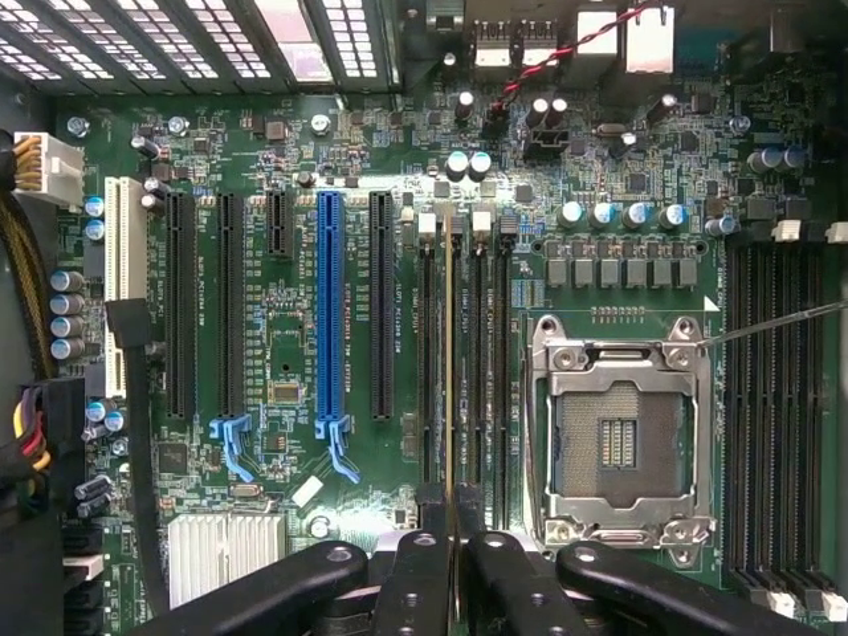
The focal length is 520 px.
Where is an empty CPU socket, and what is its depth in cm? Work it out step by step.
Pixel: (618, 445)
Edge pixels: (546, 442), (710, 438)
Apparent span = √((710 - 546)² + (442 - 438)²) = 164 px
Physical span ≈ 6.8 cm
Depth = focal length × physical span / apparent span = 520 × 6.8 / 164 = 21.6 cm
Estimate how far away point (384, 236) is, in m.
0.205
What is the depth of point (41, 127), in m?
0.213
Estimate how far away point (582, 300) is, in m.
0.213
